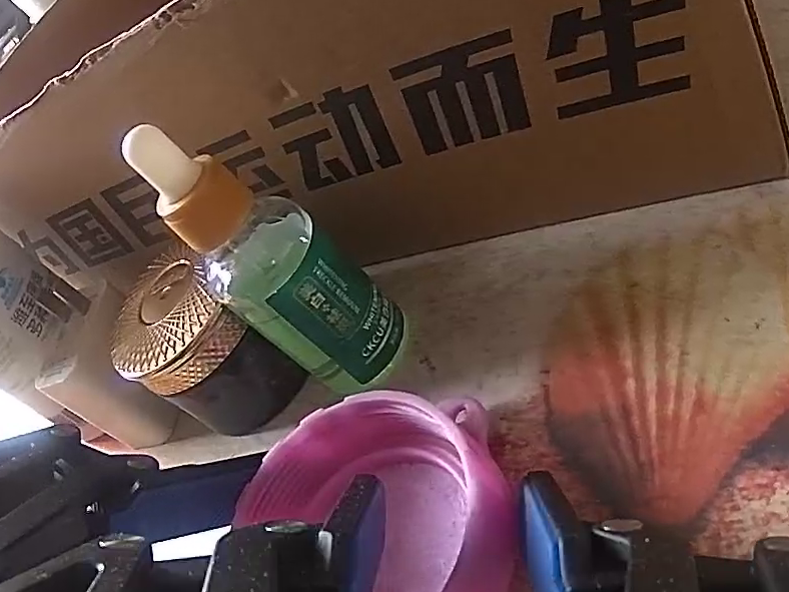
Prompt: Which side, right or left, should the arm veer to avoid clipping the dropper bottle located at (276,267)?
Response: Right

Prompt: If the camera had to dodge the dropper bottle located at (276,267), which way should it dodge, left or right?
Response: Right

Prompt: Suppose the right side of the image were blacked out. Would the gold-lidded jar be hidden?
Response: No

